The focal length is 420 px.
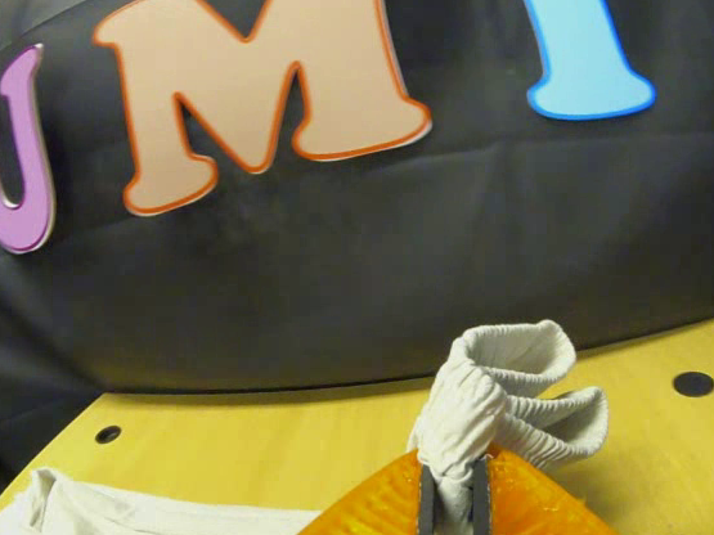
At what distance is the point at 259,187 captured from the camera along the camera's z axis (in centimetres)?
35.3

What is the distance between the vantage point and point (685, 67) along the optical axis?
0.863 feet

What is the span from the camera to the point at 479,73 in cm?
29.5

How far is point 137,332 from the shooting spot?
442 mm

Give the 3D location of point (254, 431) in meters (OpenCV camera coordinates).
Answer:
(-0.114, 0.188, 0.389)

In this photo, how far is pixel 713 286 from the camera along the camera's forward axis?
0.356 m

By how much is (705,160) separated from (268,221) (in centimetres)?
44.5

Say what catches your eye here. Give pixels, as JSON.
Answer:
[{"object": "tabletop", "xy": [107, 434]}]

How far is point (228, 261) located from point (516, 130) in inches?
11.60

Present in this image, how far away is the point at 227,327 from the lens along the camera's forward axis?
0.419 m

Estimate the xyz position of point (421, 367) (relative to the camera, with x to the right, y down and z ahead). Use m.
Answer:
(0.064, 0.118, 0.414)

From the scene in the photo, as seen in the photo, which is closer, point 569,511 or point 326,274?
point 569,511

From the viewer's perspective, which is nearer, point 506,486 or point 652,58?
point 506,486

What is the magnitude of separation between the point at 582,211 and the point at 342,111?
0.776 feet

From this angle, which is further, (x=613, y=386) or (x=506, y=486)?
(x=613, y=386)

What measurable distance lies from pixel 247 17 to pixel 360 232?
245 mm

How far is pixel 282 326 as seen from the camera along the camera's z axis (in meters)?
0.411

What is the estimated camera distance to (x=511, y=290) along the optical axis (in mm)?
370
